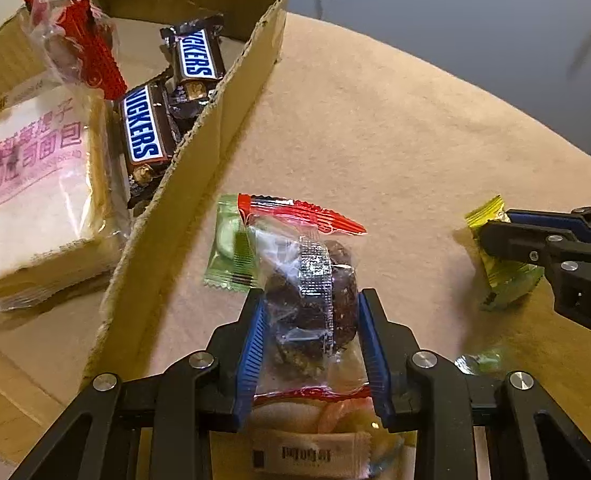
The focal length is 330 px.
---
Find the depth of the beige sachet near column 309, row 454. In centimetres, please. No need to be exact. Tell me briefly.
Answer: 11cm from the camera.
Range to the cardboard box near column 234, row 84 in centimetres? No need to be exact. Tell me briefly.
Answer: Looks like 12cm.
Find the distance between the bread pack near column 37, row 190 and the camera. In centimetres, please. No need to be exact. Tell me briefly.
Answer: Roughly 10cm from the viewpoint.
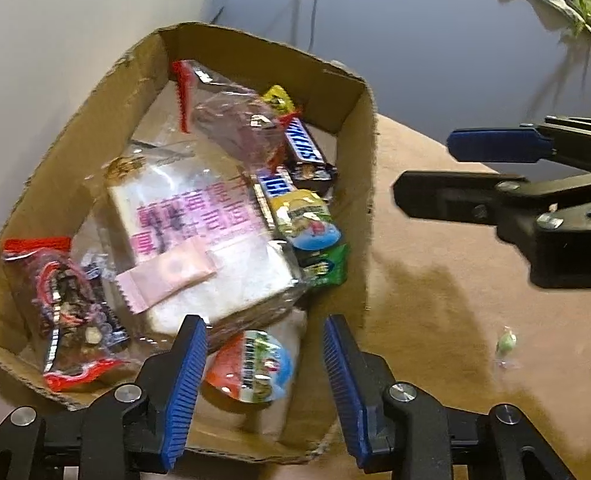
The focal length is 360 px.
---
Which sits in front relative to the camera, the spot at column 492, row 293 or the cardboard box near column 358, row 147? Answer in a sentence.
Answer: The cardboard box near column 358, row 147 is in front.
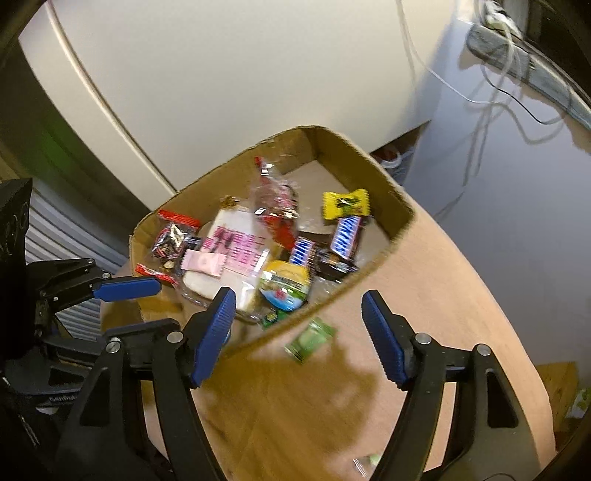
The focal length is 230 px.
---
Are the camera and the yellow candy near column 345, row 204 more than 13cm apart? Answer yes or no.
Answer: Yes.
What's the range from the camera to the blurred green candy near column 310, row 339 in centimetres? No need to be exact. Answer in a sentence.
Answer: The depth is 20cm.
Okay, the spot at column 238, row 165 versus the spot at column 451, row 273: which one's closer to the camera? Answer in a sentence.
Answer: It looks like the spot at column 451, row 273 is nearer.
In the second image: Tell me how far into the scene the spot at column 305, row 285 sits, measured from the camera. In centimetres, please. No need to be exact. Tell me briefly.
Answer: Close to 19cm.
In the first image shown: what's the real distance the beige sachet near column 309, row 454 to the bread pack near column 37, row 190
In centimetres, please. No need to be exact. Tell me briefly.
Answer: approx 15cm
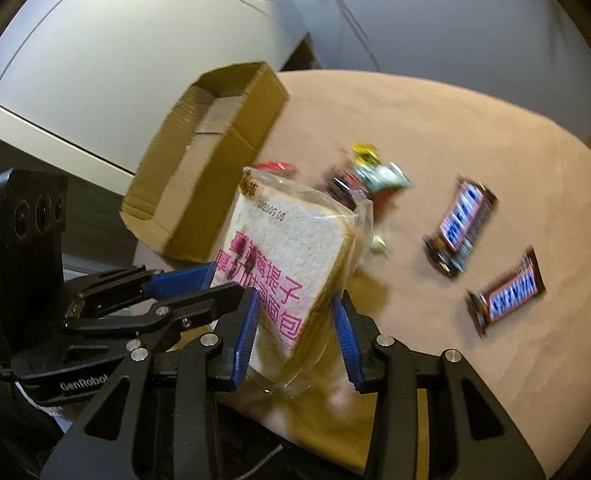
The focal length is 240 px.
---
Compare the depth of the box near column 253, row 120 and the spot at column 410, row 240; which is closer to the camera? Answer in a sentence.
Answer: I'd say the spot at column 410, row 240.
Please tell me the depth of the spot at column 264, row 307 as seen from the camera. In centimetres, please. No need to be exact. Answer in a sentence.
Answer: Its depth is about 11cm.
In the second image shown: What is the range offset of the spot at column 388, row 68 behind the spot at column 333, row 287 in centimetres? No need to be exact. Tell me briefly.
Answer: 46cm, approximately.
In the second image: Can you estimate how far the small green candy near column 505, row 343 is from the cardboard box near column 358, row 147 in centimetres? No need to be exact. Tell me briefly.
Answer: About 20cm.
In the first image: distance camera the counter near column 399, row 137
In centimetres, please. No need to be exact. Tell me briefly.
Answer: Around 18cm.
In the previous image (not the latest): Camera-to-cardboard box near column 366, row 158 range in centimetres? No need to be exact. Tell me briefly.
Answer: Looks like 21cm.
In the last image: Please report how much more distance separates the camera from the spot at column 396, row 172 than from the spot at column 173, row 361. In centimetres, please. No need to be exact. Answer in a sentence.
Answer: My estimate is 11cm.
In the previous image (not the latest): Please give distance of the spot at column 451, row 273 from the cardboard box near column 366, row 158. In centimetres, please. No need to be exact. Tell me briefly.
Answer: Around 15cm.
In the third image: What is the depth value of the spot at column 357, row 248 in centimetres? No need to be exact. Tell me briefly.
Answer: 23cm from the camera.
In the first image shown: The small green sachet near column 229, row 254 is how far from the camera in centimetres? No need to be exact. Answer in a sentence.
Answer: I'd say 15cm.
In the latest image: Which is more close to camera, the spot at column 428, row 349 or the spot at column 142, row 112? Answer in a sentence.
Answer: Pretty sure it's the spot at column 428, row 349.
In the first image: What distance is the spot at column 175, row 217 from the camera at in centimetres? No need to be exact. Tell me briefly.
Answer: About 12cm from the camera.
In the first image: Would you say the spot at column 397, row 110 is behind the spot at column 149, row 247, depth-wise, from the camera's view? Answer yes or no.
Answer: Yes.
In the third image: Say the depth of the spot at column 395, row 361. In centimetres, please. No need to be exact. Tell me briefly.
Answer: Estimated at 6cm.
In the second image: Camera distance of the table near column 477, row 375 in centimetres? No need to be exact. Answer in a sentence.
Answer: I'd say 24cm.
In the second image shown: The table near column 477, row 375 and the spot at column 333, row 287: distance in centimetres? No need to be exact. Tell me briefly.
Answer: Approximately 15cm.
